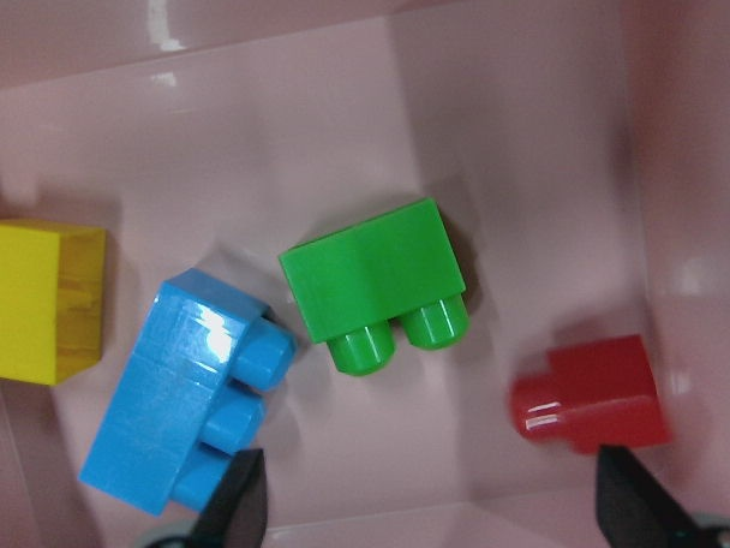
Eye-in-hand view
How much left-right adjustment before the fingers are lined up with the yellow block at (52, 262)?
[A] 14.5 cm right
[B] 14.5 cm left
B
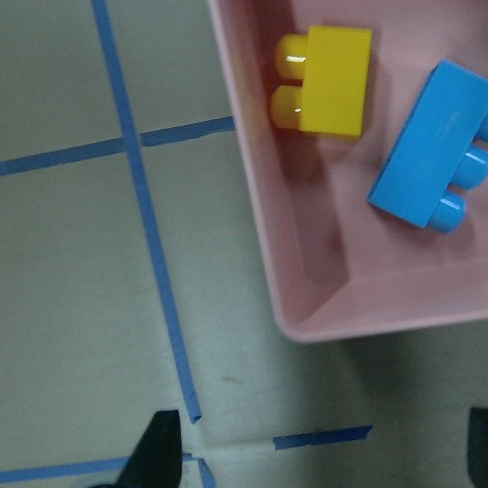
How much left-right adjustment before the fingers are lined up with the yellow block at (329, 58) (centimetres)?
1.0 cm right
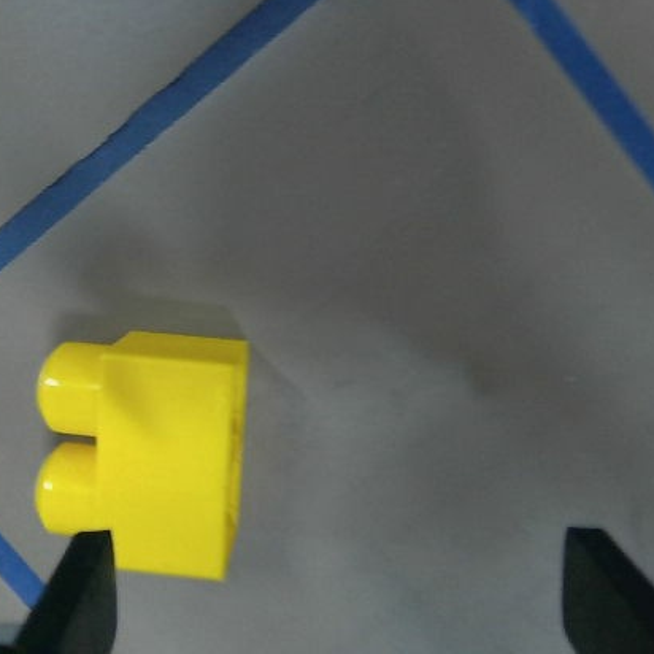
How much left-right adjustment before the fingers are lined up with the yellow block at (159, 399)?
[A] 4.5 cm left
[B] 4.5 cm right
A
